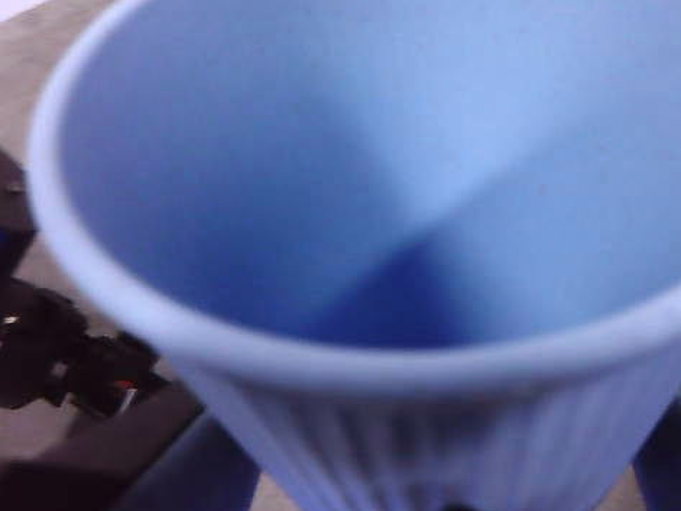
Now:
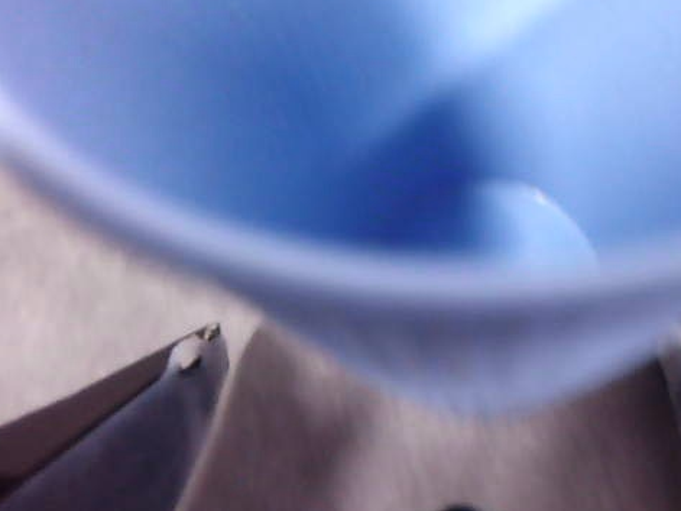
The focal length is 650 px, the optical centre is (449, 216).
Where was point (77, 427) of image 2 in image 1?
on the gripper
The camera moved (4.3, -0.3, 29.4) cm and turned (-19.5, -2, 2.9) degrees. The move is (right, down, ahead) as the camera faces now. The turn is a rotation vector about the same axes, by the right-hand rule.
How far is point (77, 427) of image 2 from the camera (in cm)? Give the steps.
Same point in image 1: it moves with the camera, so can't triangulate
Depth ≈ 8.3 cm
